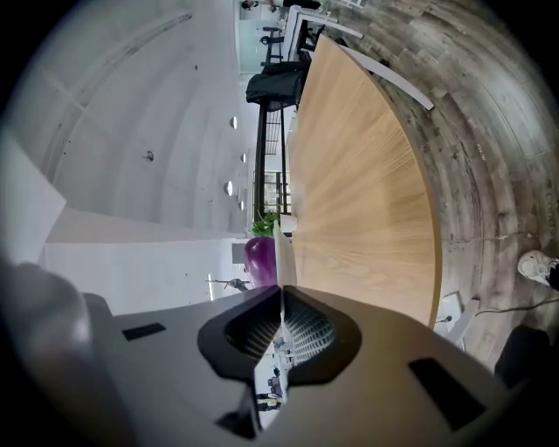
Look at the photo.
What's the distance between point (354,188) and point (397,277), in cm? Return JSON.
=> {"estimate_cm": 18.3}
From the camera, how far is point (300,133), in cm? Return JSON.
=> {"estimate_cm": 63.0}
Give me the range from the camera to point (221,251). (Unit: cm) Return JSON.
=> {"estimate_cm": 529.9}
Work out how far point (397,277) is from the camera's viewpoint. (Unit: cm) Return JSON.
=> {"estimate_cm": 14.2}
